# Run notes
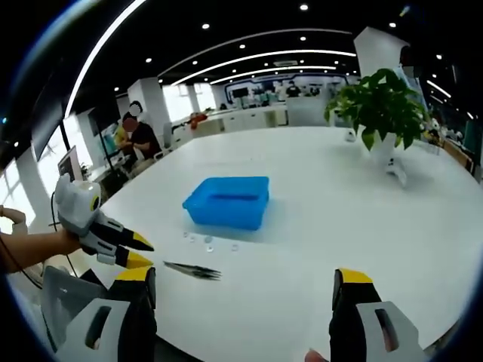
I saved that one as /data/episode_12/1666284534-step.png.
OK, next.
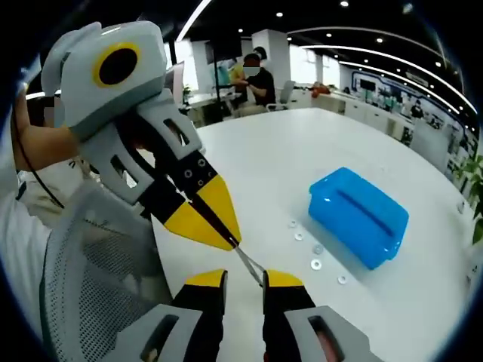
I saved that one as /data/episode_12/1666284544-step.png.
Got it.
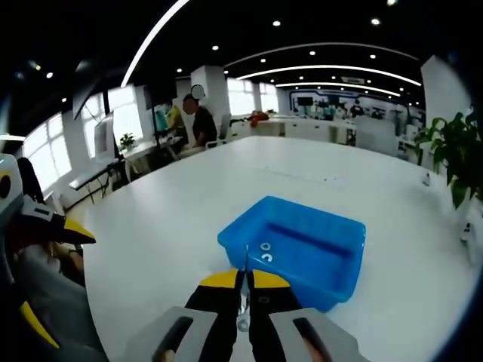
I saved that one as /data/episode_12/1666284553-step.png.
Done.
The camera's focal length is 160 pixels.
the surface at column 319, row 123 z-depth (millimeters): 2158
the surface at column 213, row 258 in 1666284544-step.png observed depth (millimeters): 209
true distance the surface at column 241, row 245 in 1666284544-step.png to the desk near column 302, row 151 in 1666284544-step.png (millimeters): 339
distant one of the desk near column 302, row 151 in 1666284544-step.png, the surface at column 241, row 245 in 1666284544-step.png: desk near column 302, row 151 in 1666284544-step.png
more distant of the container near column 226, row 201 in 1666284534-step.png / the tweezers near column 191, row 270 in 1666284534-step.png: container
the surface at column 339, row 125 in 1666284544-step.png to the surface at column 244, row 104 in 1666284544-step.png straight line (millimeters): 1838
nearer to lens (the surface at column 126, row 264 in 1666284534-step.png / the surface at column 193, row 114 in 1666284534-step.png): surface at column 126, row 264 in 1666284534-step.png
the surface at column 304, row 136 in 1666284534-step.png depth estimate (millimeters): 760
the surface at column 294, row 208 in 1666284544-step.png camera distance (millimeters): 271
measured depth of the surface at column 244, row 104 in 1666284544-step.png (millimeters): 2126
